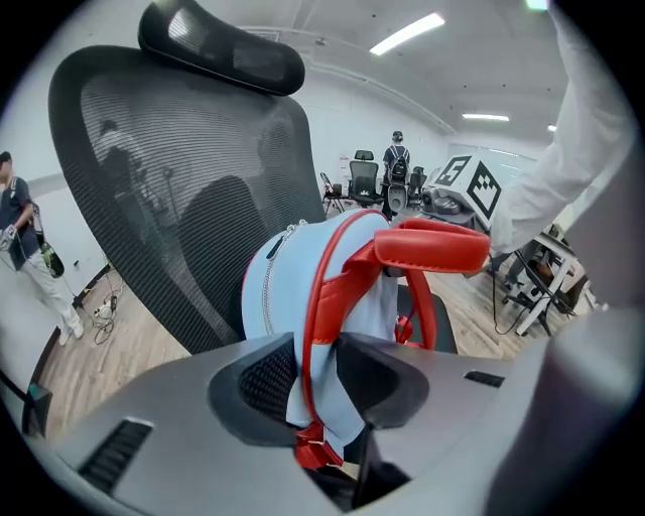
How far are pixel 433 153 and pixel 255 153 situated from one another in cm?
616.6

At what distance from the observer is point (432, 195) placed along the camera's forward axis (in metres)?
0.174

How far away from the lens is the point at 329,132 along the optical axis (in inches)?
104.12

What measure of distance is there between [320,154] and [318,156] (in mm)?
65

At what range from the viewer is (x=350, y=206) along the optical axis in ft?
9.735

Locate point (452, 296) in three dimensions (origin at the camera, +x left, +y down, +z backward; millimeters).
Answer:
(-1189, 343, -1107)

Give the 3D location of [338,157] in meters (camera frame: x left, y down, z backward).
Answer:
(-0.391, -2.234, -2.988)

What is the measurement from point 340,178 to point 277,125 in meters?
3.400

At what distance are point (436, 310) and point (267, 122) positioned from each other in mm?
672

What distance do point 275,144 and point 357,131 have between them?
3751mm

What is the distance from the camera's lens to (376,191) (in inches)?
104.04

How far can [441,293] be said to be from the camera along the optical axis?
1148 mm

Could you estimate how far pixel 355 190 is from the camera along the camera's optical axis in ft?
8.316

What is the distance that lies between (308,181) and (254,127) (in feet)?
0.622

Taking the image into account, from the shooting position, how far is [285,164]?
0.313 meters

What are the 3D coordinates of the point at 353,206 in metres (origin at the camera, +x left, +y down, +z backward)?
(-0.664, -1.070, -2.953)

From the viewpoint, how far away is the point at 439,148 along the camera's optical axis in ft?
12.222

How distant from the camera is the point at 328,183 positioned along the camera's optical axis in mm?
2465
